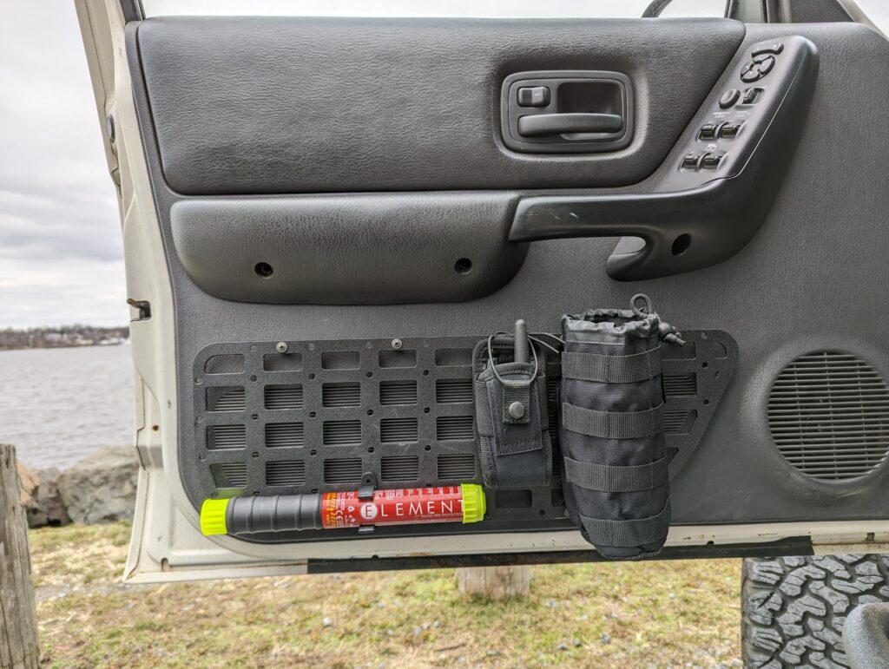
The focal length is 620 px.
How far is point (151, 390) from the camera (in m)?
0.696
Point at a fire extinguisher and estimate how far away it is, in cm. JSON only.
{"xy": [342, 510], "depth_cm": 65.0}
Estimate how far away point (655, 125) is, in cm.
70.1
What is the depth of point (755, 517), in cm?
69.2
